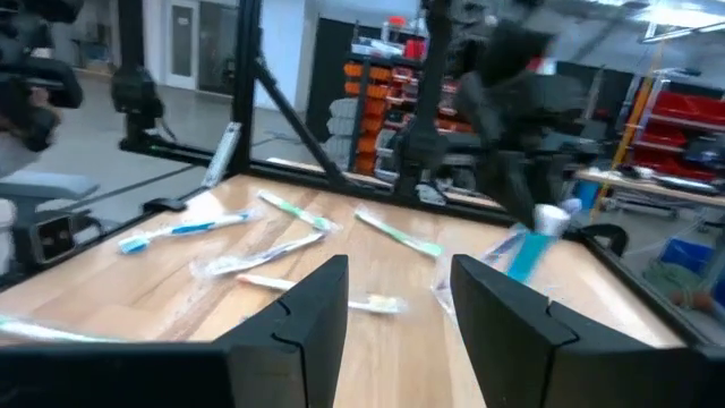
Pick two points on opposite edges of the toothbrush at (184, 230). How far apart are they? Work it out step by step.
True size ≈ 20.3 cm
Edge pixels: (119, 248), (257, 212)
Apparent size = √((257 - 119)² + (248 - 212)²) = 143 px
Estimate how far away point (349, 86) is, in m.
2.679
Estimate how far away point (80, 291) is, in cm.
34.7
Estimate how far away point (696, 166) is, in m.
3.528
